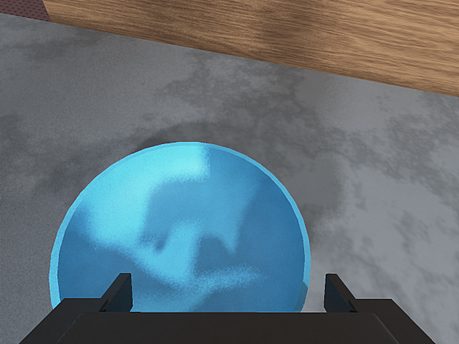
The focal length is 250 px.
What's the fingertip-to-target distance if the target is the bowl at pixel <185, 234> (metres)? Estimated at 0.049 metres.
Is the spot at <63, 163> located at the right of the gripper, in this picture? No
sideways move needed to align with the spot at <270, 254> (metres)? About 0.023 metres to the right.
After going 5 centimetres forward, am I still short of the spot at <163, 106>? Yes
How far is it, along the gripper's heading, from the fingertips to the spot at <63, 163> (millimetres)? It's 71 millimetres.
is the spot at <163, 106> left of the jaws Yes
